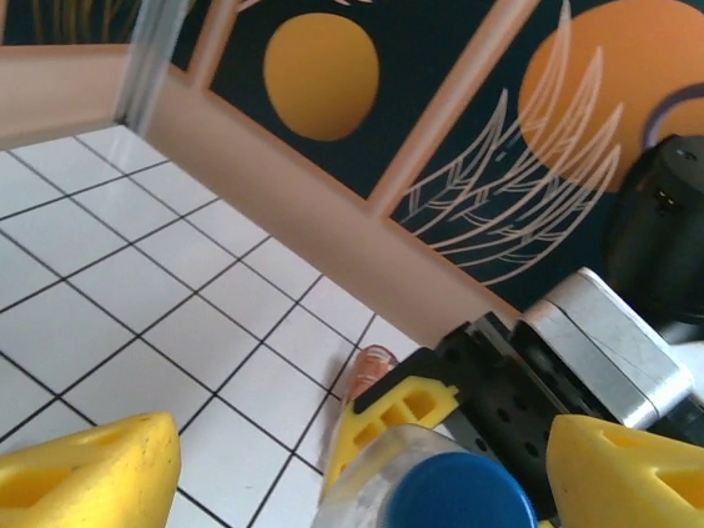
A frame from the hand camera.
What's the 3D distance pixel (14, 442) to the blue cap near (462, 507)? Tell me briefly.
Around 16.6 inches.
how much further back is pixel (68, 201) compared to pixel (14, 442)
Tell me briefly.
Roughly 8.4 inches.
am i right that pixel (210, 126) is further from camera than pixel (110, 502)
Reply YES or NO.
YES
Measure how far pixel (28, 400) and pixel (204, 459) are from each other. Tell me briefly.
I get 6.2 inches.
